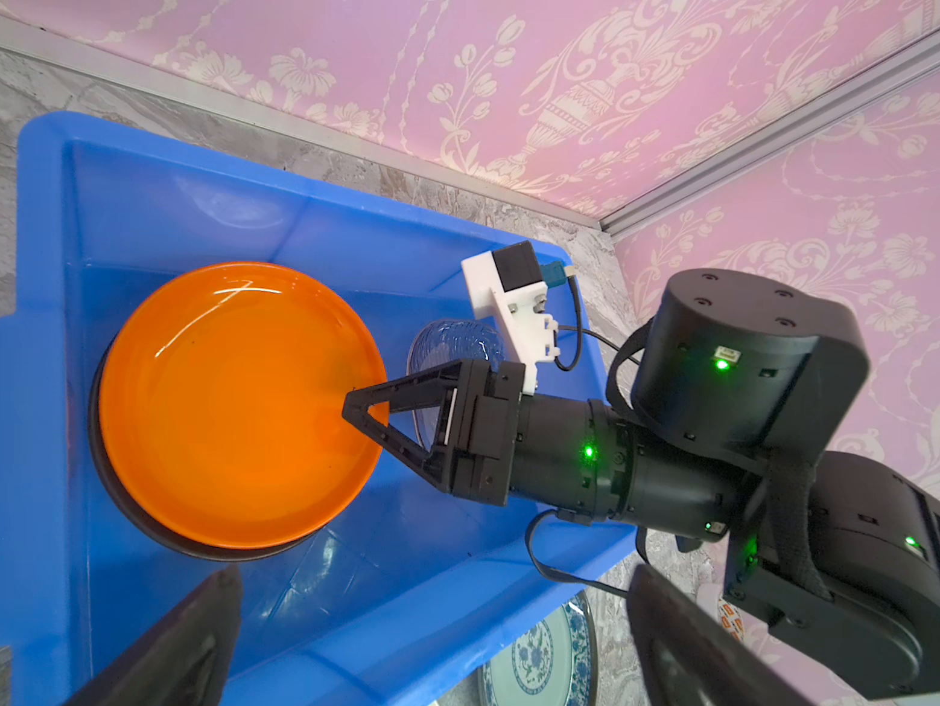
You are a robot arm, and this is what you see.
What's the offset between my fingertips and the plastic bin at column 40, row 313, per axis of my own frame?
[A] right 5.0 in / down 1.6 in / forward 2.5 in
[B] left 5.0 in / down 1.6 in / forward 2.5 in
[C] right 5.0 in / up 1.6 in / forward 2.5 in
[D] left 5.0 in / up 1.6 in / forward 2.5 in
[D] left 5.0 in / up 1.6 in / forward 2.5 in
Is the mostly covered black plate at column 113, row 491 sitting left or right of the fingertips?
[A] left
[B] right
[A] left
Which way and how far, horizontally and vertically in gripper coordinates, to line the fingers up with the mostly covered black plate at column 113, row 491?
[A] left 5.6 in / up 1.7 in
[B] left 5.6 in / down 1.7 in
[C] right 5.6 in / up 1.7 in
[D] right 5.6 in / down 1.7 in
[B] left 5.6 in / down 1.7 in
